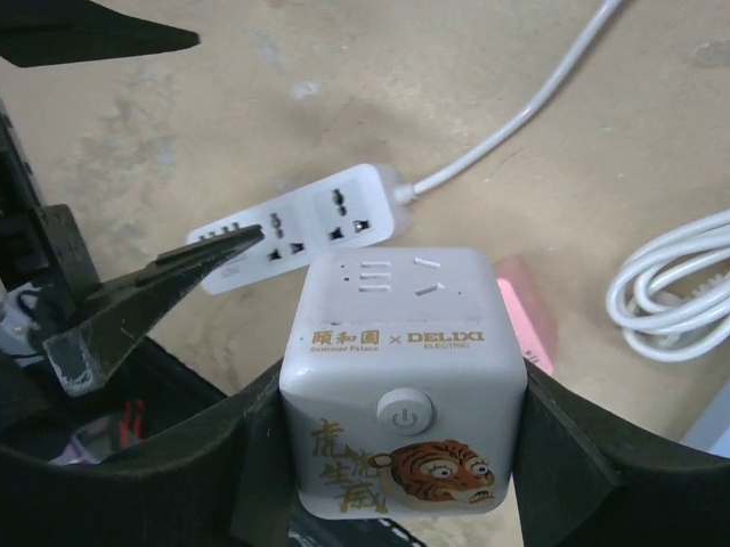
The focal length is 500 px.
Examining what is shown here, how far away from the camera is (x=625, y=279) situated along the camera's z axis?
244mm

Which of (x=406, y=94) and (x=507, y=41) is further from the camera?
(x=406, y=94)

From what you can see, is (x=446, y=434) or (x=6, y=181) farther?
(x=6, y=181)

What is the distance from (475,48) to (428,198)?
0.309 ft

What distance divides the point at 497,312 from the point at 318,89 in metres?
0.27

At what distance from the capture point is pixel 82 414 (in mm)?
417

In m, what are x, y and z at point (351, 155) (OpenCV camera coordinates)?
(-0.008, -0.079, 0.337)

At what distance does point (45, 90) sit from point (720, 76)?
49.9cm

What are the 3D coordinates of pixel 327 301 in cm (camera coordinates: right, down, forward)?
(-0.9, 0.7, 12.5)

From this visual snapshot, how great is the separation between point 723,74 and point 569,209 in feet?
0.34

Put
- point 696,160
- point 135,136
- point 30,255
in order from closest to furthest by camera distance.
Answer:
point 30,255 → point 696,160 → point 135,136

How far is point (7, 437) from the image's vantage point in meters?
0.34

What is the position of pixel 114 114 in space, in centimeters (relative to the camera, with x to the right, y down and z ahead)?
(-19.9, -12.7, 41.6)

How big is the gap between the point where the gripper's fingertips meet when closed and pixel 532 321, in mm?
126

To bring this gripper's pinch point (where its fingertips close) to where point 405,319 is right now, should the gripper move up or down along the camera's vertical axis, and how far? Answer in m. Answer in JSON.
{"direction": "up", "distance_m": 0.017}

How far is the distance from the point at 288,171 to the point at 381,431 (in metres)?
0.28

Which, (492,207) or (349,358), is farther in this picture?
(492,207)

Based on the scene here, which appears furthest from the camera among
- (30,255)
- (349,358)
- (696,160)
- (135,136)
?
(135,136)

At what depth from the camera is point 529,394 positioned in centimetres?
10.5

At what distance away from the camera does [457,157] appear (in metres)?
0.30

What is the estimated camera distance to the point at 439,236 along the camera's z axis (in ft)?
1.05

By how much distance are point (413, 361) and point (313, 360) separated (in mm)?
21

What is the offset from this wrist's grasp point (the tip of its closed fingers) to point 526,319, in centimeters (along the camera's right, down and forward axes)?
(7.0, -0.5, 10.0)

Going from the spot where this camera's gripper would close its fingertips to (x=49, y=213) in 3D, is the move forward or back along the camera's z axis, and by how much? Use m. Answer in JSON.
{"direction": "forward", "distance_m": 0.065}

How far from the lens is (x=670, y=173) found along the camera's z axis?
0.26 metres

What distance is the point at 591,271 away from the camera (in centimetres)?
28.5

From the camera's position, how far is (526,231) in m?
0.30
